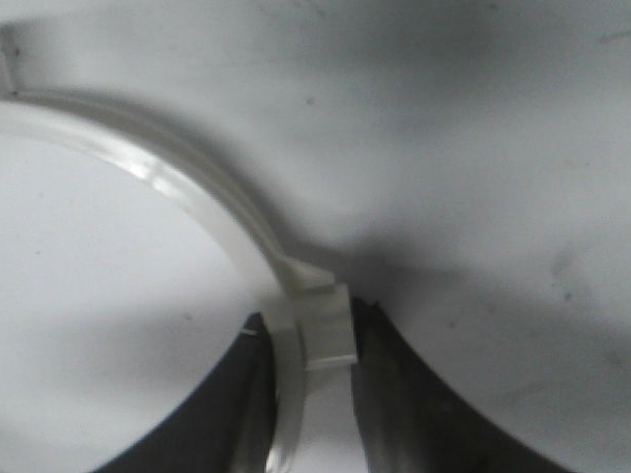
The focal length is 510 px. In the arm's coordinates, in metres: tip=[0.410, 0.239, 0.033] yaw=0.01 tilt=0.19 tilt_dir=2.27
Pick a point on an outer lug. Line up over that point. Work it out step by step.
Outer lug: at (322, 323)
Where the gripper would land: (321, 352)
Error right in the image ≈ 0.000 m
Error up in the image ≈ 0.008 m
Image right, in the arm's axes = (cos(yaw), sin(yaw)) = (cos(0.01), sin(0.01)) = (1.000, 0.010)
Image up, in the arm's axes = (-sin(yaw), cos(yaw)) = (-0.010, 1.000)
Move = error right * image right + error up * image up = 0.000 * (1.000, 0.010) + 0.008 * (-0.010, 1.000) = (0.000, 0.008) m
New position = tip + move = (0.410, 0.239) + (0.000, 0.008) = (0.410, 0.247) m
Length of the move = sqrt(0.000^2 + 0.008^2) = 0.008 m
Lined up already (within 0.02 m)? 0.008 < 0.02, so yes
